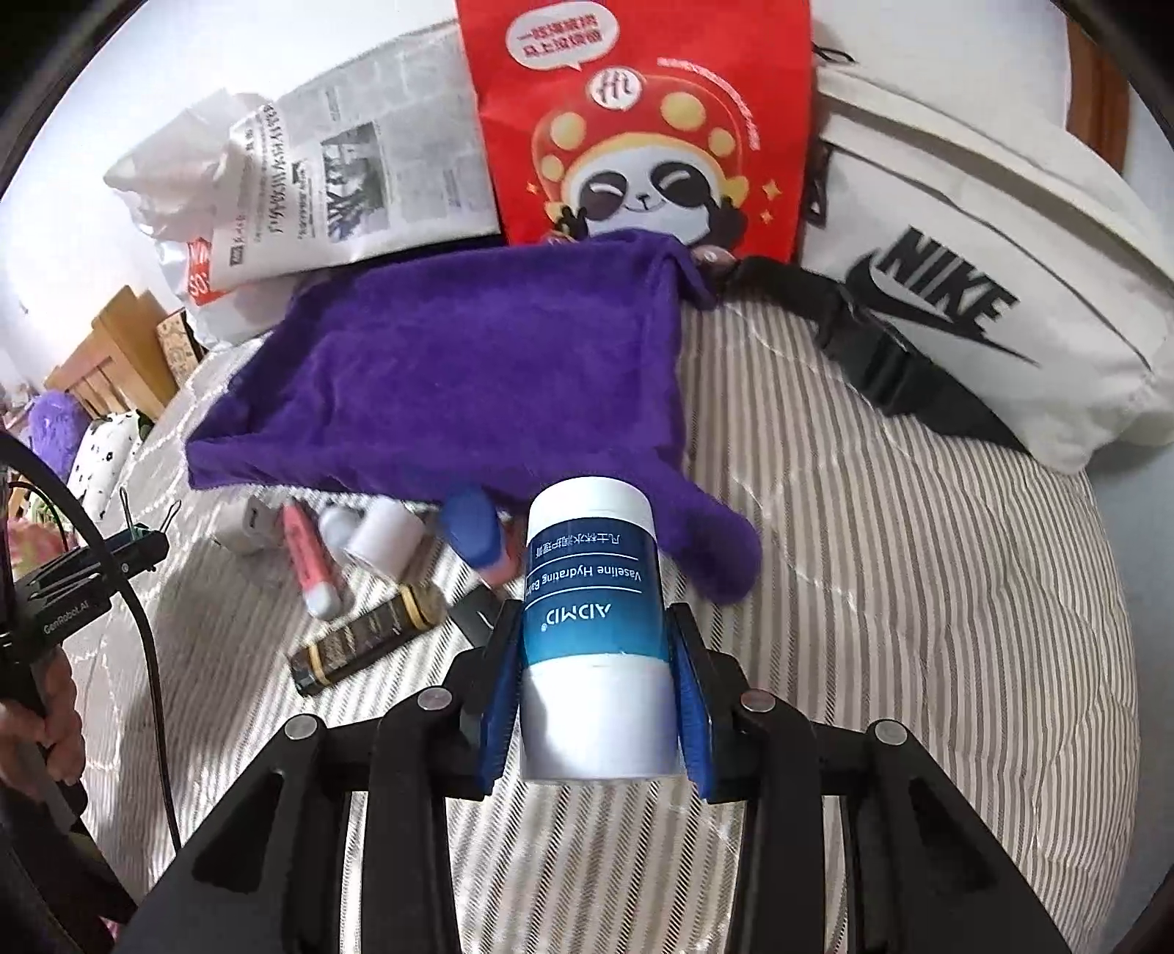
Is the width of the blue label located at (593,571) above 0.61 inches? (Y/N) Y
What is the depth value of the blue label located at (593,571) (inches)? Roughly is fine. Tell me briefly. Somewhere near 4 inches.
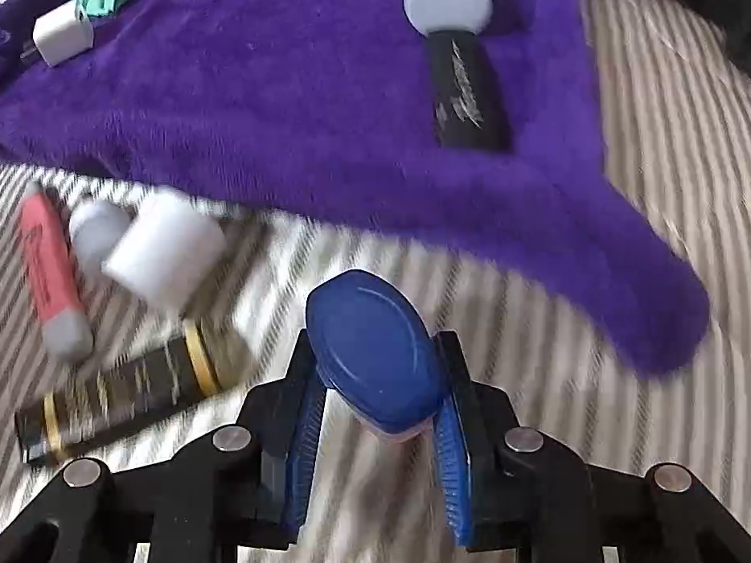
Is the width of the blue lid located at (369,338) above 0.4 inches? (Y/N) Y
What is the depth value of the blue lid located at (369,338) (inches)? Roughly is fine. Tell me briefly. Somewhere near 4 inches.
